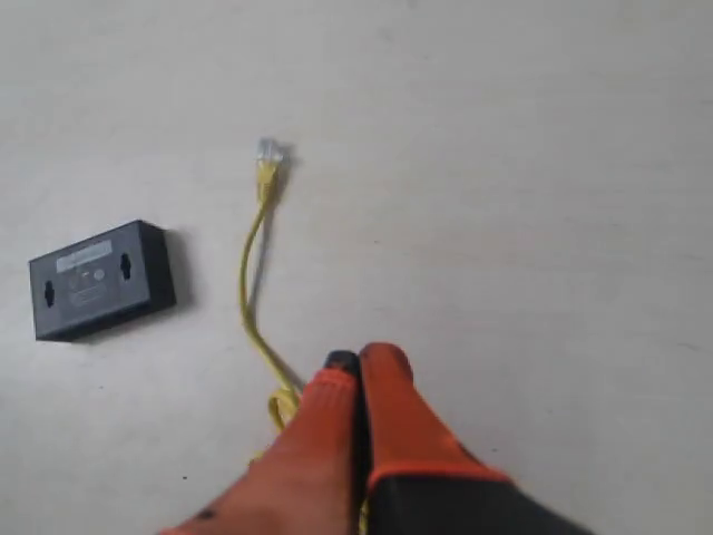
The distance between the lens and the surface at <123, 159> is 38.6 centimetres.
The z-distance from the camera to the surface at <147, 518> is 31.1 centimetres.
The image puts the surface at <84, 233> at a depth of 37.8 centimetres.
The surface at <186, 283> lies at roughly 34.3 centimetres from the camera.
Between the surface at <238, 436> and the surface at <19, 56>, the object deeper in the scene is the surface at <19, 56>.
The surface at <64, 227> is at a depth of 38.5 centimetres.
